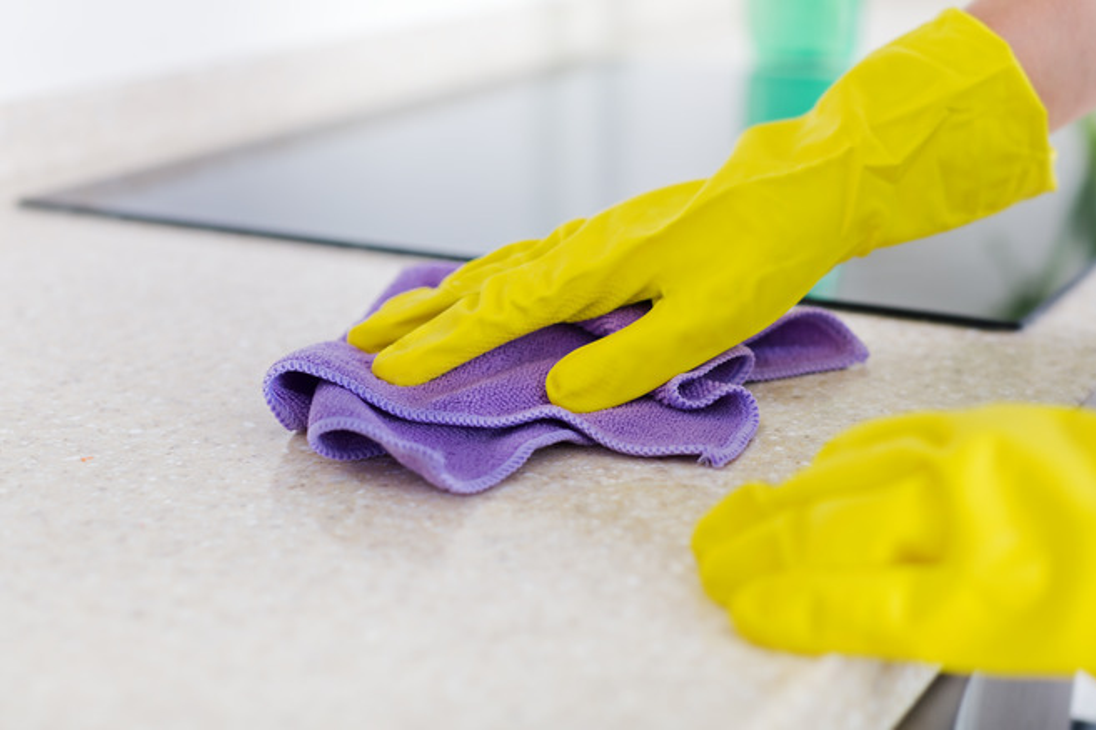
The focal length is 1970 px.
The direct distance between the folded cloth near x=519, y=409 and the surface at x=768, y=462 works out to 8.8 centimetres.
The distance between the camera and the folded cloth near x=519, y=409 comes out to 68.5 centimetres.
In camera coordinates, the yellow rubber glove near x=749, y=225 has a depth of 71.4 centimetres.
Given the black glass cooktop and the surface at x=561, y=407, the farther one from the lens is the black glass cooktop.
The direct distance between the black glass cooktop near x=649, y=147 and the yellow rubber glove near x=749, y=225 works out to 43.9 centimetres.
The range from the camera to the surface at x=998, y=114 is 76.6 centimetres.
